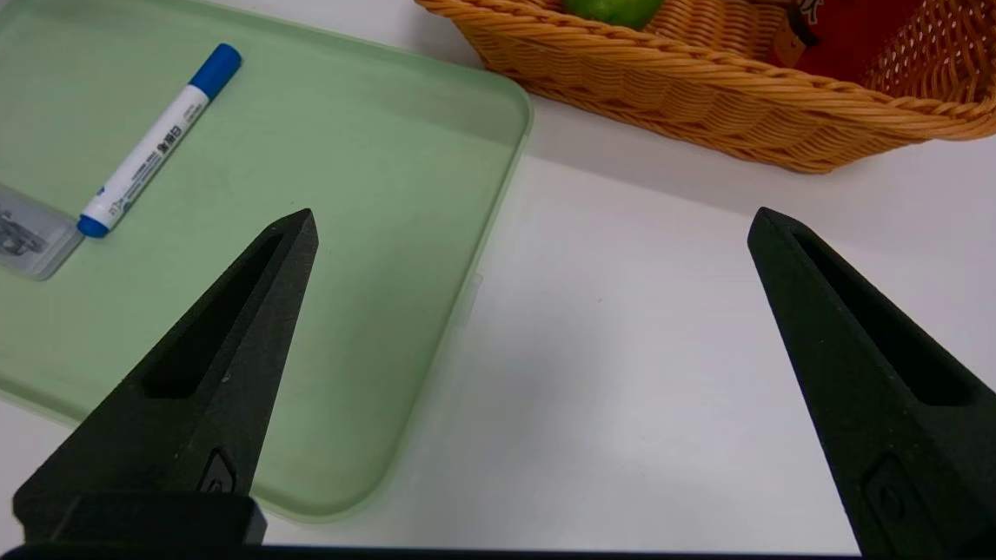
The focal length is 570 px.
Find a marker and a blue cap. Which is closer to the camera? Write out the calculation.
Marker: at (128, 181), depth ≈ 31.6 cm
Blue cap: at (209, 81), depth ≈ 35.1 cm
Comparison: 31.6 < 35.1
Closer to the camera: marker
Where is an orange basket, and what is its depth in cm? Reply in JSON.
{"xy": [673, 76], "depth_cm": 26.5}
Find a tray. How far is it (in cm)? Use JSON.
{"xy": [356, 131], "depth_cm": 34.6}
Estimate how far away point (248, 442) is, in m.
0.08
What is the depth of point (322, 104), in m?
0.36
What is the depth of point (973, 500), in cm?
6.1
